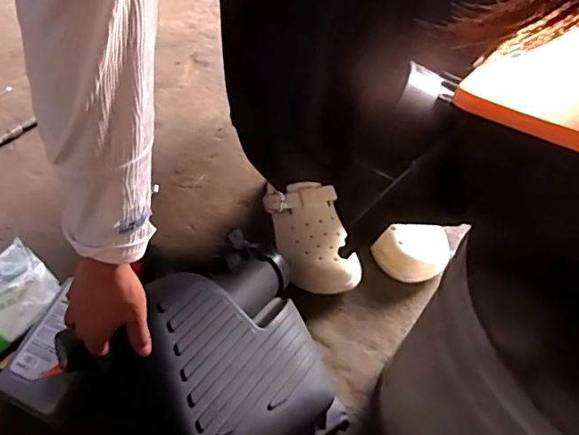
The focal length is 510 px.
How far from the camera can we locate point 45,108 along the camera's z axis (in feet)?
1.012

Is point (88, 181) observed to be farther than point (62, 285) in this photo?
No

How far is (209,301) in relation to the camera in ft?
1.910

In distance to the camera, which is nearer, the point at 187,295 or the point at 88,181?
the point at 88,181

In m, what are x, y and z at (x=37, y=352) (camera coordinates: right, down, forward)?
(-0.329, 0.176, 0.632)

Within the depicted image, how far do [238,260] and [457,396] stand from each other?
289 millimetres

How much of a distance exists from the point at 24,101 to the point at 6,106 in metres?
0.038

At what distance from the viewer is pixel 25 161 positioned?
89.1cm

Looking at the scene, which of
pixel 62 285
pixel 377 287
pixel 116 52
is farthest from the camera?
pixel 377 287

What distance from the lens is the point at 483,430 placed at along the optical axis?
46.1 centimetres

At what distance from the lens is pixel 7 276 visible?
72.5 cm

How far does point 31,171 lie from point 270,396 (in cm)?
61.9

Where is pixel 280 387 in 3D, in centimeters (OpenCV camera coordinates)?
(-1.5, 18.2, 58.4)

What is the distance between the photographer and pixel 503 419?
43.1 cm

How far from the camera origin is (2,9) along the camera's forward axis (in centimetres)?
115.8

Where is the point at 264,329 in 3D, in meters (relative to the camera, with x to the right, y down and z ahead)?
(-0.033, 0.126, 0.604)

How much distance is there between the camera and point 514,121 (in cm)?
32.6

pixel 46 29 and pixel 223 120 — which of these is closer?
pixel 46 29

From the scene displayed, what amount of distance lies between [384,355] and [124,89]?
0.562 meters

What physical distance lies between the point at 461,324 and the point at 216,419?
25.8 centimetres

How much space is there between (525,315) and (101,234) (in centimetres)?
32.7

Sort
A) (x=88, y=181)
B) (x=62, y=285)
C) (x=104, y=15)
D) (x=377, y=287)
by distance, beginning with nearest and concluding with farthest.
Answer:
(x=104, y=15)
(x=88, y=181)
(x=62, y=285)
(x=377, y=287)

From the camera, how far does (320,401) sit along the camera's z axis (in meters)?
0.619
